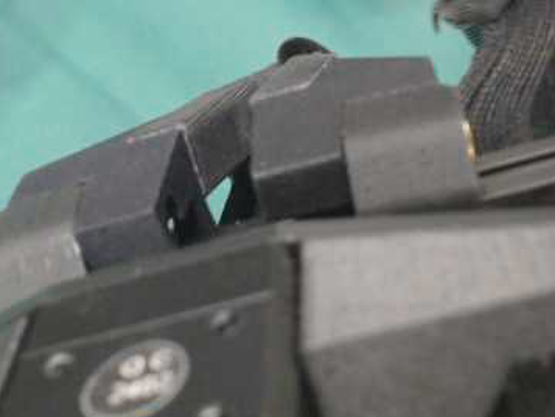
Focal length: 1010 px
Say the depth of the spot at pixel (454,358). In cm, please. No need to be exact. 9
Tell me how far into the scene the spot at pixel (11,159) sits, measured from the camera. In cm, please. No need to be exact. 43
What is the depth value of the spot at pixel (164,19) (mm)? 521
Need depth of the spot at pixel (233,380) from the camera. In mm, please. 85
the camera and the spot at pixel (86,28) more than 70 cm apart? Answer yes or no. No.
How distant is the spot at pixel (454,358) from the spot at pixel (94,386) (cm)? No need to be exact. 3
